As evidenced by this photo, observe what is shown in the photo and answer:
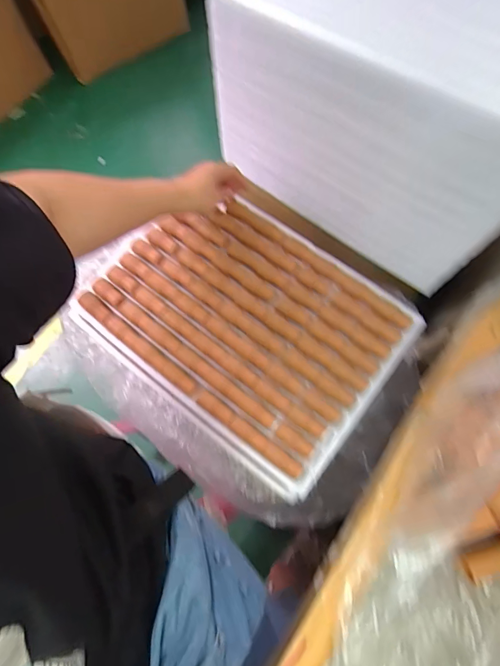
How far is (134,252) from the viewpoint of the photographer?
61.4 cm

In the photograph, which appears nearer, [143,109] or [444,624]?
[444,624]

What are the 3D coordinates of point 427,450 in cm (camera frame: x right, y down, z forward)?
(14.1, 9.4, 30.2)

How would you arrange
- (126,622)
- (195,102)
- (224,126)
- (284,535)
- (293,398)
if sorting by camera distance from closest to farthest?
1. (126,622)
2. (293,398)
3. (224,126)
4. (284,535)
5. (195,102)

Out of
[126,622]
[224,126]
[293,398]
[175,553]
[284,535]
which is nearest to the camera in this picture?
[126,622]

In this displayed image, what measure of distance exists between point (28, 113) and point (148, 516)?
62.58 inches

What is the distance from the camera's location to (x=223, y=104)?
0.61m

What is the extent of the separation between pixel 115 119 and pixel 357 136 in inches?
48.38

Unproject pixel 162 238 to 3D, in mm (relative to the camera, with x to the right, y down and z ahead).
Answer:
(-141, -153, 613)

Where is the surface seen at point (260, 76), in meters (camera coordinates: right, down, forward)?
(0.014, -0.341, 0.504)

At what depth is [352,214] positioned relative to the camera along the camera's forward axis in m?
0.61

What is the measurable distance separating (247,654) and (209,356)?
0.34m

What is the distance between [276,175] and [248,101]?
121 millimetres

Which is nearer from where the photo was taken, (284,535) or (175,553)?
(175,553)

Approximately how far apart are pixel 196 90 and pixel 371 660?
1.52m

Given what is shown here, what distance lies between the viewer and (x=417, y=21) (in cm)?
58.9

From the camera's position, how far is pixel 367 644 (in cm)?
29.9

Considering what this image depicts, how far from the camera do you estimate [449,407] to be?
1.000ft

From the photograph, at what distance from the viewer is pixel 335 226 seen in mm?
661

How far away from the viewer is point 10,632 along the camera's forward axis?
17.8 cm

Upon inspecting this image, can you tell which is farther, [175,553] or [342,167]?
[342,167]

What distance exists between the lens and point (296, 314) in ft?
1.85

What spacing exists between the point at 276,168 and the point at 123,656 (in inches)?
25.31
